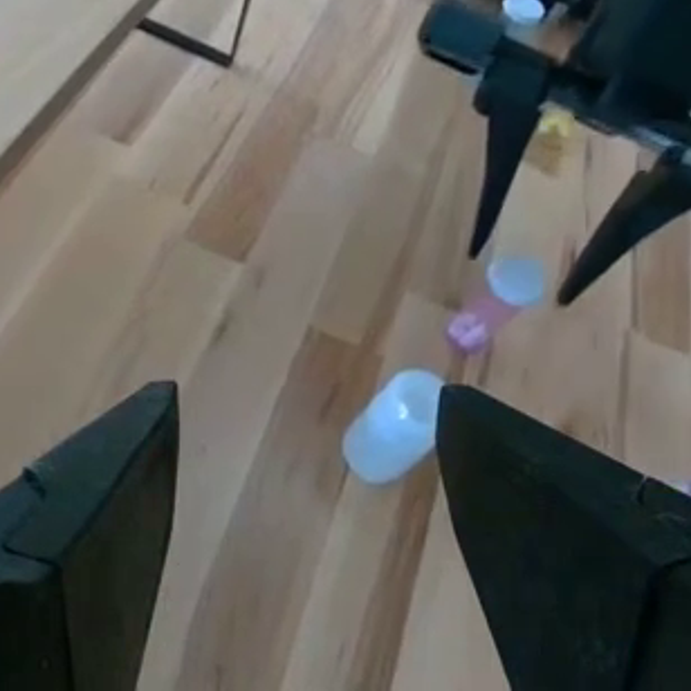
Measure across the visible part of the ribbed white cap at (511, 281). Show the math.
Real size ≈ 2.8 cm
Edge pixels: (487, 281), (544, 281)
Size in the image = 544 − 487 = 57 px
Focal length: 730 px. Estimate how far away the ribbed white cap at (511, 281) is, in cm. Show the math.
Depth = focal length × real size / size in the image = 730 × 2.8 / 57 = 35.9 cm
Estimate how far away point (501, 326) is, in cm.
38.1
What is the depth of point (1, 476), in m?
0.311
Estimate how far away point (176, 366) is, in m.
0.356
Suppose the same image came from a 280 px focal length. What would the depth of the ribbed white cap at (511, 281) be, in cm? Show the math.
Depth = focal length × real size / size in the image = 280 × 2.8 / 57 = 13.8 cm
